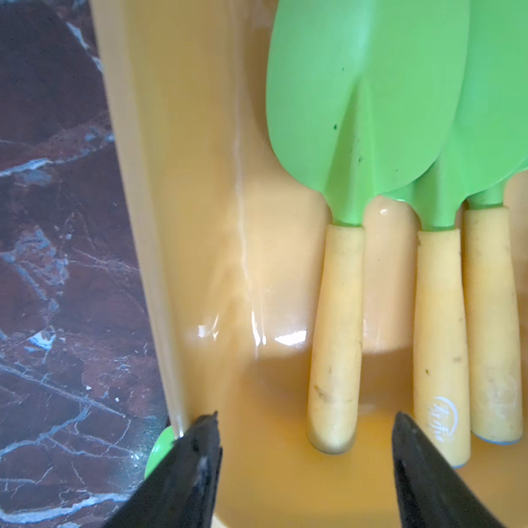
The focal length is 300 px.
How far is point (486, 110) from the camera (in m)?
0.109
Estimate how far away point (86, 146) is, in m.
0.122
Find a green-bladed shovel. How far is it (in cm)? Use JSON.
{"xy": [497, 125], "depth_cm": 11.2}
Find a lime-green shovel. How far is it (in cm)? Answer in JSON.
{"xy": [365, 61], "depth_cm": 10.0}
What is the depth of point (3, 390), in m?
0.157
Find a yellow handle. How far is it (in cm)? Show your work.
Pixel: (441, 371)
Edge pixels: (413, 349), (467, 347)
Size in the image = sqrt((467 - 413)^2 + (349 - 347)^2) = 54 px
Actual size ≈ 2.3 cm
Distance = focal length * actual size / size in the image = 300 * 2.3 / 54 = 12.8 cm
